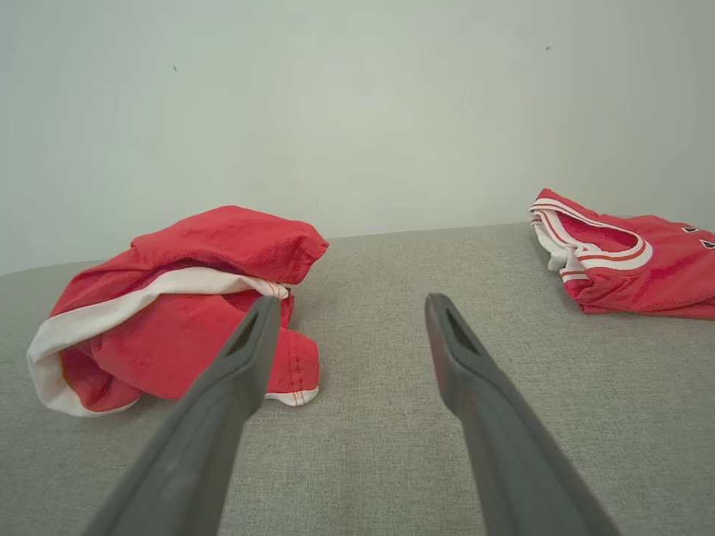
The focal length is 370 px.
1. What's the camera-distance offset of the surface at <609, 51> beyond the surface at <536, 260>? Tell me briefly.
Just about 16.6 cm.
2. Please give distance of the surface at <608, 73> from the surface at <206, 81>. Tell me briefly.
Roughly 62.4 cm in a straight line.
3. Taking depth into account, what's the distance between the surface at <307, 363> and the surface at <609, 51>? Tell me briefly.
63.5 cm or so.
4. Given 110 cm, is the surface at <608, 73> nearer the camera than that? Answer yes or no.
yes
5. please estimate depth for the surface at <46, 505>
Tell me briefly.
Around 20.6 cm.
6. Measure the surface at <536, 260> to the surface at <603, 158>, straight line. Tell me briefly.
Close to 36.5 cm.
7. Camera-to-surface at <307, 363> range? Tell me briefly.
23.2 cm from the camera.
